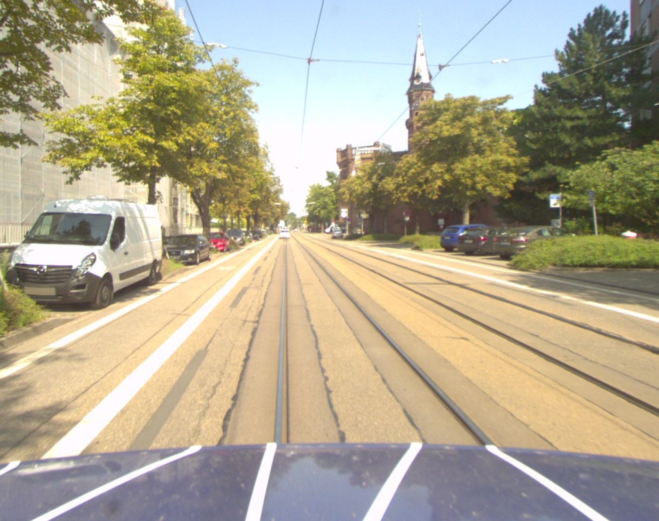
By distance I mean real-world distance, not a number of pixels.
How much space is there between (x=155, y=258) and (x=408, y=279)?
847cm

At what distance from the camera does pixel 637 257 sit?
49.7 feet

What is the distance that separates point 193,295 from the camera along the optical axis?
1091 cm

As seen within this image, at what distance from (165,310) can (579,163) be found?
27.9 m

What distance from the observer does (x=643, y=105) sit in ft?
85.9

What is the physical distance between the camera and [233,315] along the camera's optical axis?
8.24 m

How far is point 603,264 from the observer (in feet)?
50.0

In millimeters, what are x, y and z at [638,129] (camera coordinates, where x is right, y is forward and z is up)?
(17489, 26999, 7676)

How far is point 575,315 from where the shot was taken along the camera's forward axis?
31.1 feet

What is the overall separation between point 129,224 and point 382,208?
44422 mm

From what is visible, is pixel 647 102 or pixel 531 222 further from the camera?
pixel 531 222

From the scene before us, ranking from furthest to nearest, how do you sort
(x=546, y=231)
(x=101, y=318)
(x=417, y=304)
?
(x=546, y=231) > (x=417, y=304) > (x=101, y=318)

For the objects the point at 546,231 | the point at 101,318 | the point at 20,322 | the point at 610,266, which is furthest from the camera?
the point at 546,231

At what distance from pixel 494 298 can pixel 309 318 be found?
5300mm

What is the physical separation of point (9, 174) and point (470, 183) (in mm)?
27735

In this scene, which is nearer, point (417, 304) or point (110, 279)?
point (110, 279)

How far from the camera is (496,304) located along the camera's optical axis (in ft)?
34.7

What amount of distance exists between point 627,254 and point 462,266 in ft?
22.1

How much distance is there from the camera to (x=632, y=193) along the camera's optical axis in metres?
21.5

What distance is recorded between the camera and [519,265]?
16.7 m

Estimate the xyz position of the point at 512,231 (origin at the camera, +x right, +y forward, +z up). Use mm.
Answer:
(23254, 59946, 4025)

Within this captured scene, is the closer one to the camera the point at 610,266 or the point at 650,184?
the point at 610,266

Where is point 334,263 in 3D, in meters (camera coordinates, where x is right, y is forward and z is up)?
(0.05, 22.35, -0.08)
